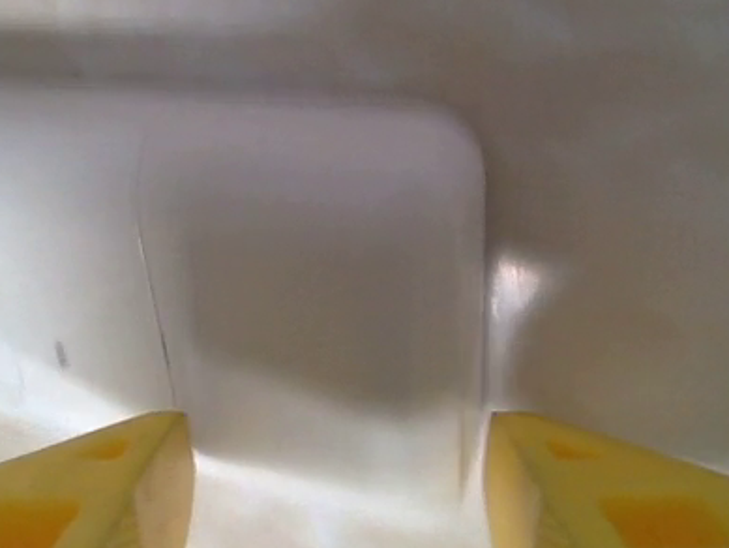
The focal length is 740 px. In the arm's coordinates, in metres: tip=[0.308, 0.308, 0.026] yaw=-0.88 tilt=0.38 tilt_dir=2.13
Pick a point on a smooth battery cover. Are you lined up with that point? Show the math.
Smooth battery cover: at (315, 256)
Where the gripper would land: (339, 448)
Offset right in the image ≈ -0.002 m
Offset up in the image ≈ 0.029 m
Image right, in the arm's axes = (cos(yaw), sin(yaw)) = (cos(-0.88), sin(-0.88)) = (0.637, -0.771)
Image up, in the arm's axes = (-sin(yaw), cos(yaw)) = (0.771, 0.637)
Move = offset right × image right + offset up × image up = -0.002 × (0.637, -0.771) + 0.029 × (0.771, 0.637) = (0.021, 0.020) m
Goal = tip + move = (0.308, 0.308) + (0.021, 0.020) = (0.329, 0.328) m
Length of the move = √(0.021² + 0.020²) = 0.029 m
Lined up (within 0.02 m)? 0.029 ≥ 0.02, so no
